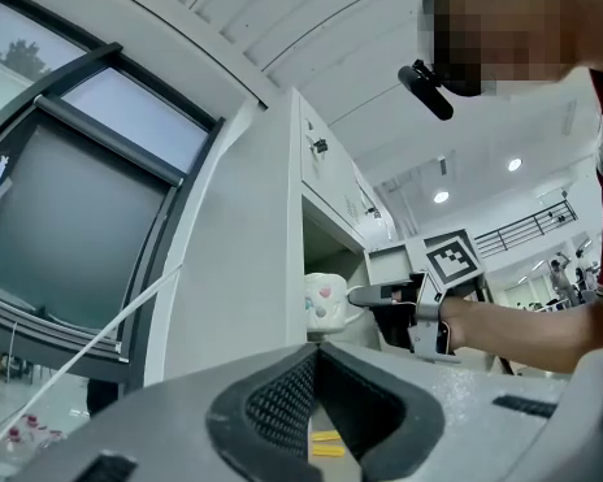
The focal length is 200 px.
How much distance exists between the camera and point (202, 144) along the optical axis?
124.8 cm

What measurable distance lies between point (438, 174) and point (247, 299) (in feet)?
18.66

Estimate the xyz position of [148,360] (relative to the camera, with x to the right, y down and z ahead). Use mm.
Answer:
(-502, 383, 489)

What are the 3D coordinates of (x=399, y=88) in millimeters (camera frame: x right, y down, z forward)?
(848, -1360, 1374)

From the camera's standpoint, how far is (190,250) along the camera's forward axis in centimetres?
50.4

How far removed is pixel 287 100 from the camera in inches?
19.54

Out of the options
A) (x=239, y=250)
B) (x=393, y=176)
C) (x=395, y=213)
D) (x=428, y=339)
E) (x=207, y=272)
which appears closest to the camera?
(x=428, y=339)

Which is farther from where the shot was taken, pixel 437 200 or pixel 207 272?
pixel 437 200

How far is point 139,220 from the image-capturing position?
0.78 m

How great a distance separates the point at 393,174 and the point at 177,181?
78.78 inches

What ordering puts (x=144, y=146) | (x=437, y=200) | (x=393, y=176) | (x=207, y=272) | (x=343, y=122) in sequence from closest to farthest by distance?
(x=207, y=272)
(x=144, y=146)
(x=343, y=122)
(x=393, y=176)
(x=437, y=200)

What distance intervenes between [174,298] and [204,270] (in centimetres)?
18.3

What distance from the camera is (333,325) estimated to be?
27.3 cm

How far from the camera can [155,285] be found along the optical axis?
43.1 cm

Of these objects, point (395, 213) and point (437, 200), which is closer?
point (437, 200)

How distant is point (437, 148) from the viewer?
171.2 centimetres

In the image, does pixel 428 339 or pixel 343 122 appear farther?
pixel 343 122

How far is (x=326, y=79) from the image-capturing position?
4.455 feet

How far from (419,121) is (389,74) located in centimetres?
58.5

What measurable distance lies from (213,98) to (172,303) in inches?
55.68

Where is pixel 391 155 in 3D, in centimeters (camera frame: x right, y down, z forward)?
(93.9, -91.0, 185.6)

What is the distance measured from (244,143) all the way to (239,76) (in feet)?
3.55

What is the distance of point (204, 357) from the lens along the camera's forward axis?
258mm
